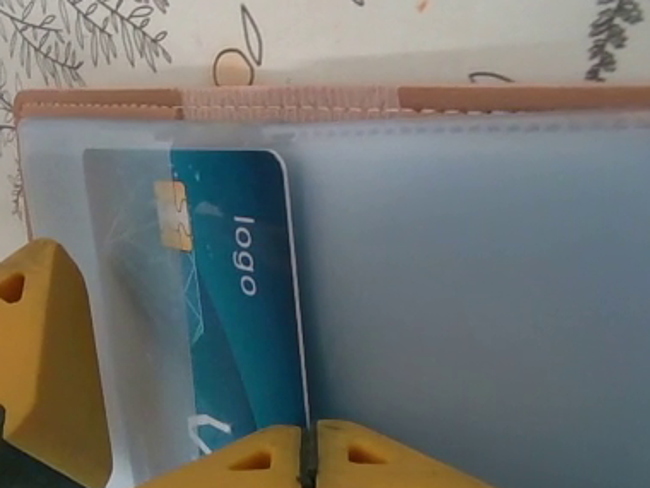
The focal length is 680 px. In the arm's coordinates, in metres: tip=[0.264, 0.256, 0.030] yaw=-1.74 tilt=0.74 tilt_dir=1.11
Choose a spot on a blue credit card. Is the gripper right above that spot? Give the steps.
Blue credit card: at (216, 293)
Spot straight below the gripper: (348, 433)
Gap right in the picture ≈ -0.023 m
Gap up in the picture ≈ 0.017 m
Picture right, in the arm's axes = (cos(yaw), sin(yaw)) = (cos(-1.74), sin(-1.74)) = (-0.168, -0.986)
Picture up, in the arm's axes = (-sin(yaw), cos(yaw)) = (0.986, -0.168)
Move = gap right · picture right + gap up · picture up = -0.023 · (-0.168, -0.986) + 0.017 · (0.986, -0.168) = (0.021, 0.020) m
Goal = tip + move = (0.264, 0.256) + (0.021, 0.020) = (0.285, 0.276) m
Distance to move = √(0.021² + 0.020²) = 0.029 m
Lined up (within 0.02 m)? 0.029 ≥ 0.02, so no
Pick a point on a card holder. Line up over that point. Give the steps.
Card holder: at (527, 101)
Spot straight below the gripper: (348, 433)
Gap right in the picture ≈ 0.020 m
Gap up in the picture ≈ 0.049 m
Picture right, in the arm's axes = (cos(yaw), sin(yaw)) = (cos(-1.74), sin(-1.74)) = (-0.168, -0.986)
Picture up, in the arm's axes = (-sin(yaw), cos(yaw)) = (0.986, -0.168)
Move = gap right · picture right + gap up · picture up = 0.020 · (-0.168, -0.986) + 0.049 · (0.986, -0.168) = (0.045, -0.028) m
Goal = tip + move = (0.264, 0.256) + (0.045, -0.028) = (0.309, 0.228) m
Distance to move = √(0.045² + (-0.028)²) = 0.053 m
Lined up before the move (within 0.02 m)? 0.053 ≥ 0.02, so no
